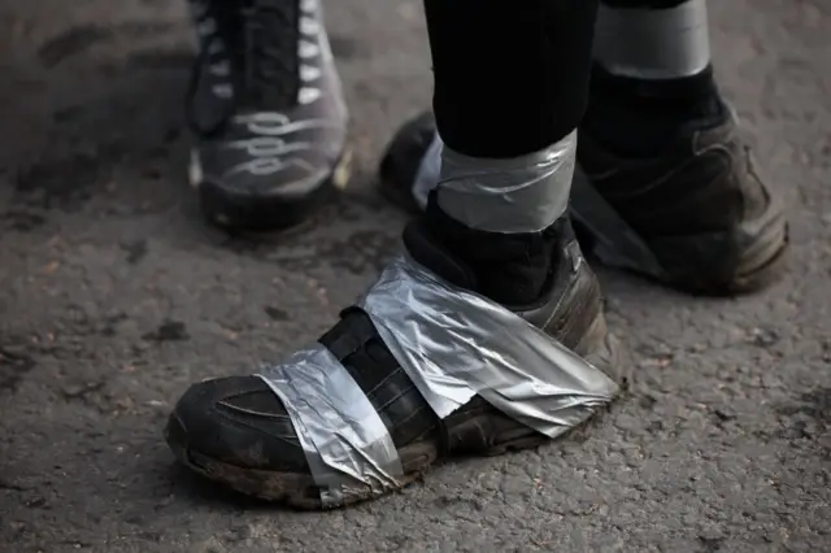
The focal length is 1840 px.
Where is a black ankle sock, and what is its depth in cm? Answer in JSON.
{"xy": [486, 256], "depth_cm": 115.1}
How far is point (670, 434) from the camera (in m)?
1.216
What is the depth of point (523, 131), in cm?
110.0
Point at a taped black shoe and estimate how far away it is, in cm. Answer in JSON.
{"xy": [391, 395], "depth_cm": 115.1}
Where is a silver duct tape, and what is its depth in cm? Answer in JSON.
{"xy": [481, 353], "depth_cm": 116.2}
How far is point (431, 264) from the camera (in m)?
1.168
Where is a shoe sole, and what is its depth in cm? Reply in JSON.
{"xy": [410, 453], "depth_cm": 115.7}
